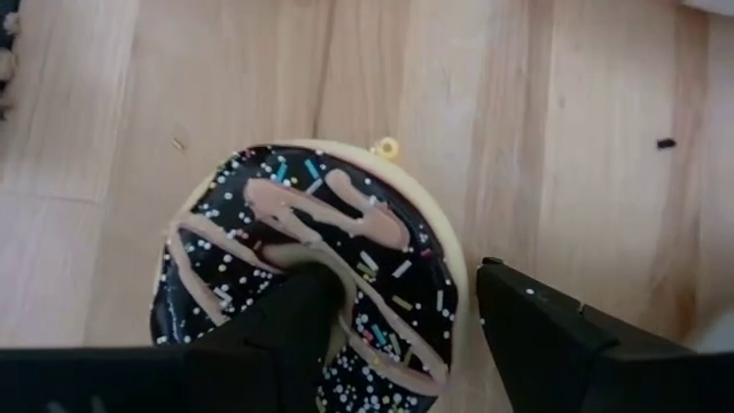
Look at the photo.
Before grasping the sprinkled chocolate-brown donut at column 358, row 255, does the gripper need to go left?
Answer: Yes.
